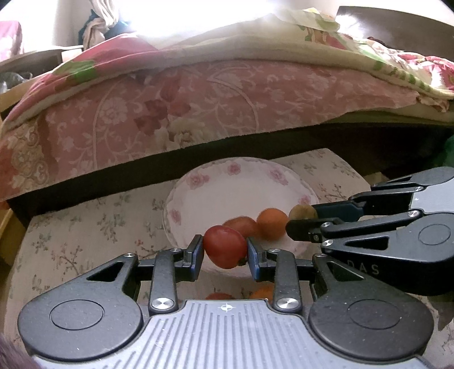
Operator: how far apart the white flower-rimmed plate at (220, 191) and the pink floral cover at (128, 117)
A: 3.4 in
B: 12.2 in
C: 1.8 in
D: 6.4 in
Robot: D
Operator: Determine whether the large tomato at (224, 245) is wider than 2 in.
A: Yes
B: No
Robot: B
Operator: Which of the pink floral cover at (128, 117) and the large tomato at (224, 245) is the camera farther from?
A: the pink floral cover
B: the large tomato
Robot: A
